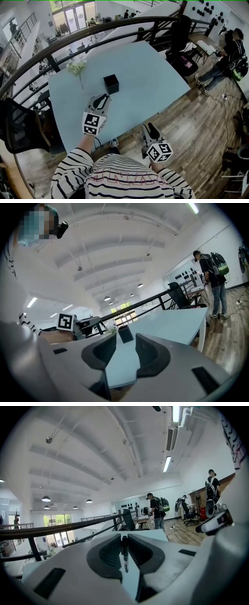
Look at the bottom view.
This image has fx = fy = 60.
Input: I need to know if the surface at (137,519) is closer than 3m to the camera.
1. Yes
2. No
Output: 1
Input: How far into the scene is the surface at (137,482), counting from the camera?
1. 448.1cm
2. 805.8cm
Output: 1
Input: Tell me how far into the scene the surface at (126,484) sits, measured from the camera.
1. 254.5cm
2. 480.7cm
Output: 2
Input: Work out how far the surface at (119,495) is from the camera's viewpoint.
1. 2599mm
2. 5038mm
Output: 2
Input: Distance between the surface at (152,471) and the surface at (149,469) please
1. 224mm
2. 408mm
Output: 2
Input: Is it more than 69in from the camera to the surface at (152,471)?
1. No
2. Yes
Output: 2
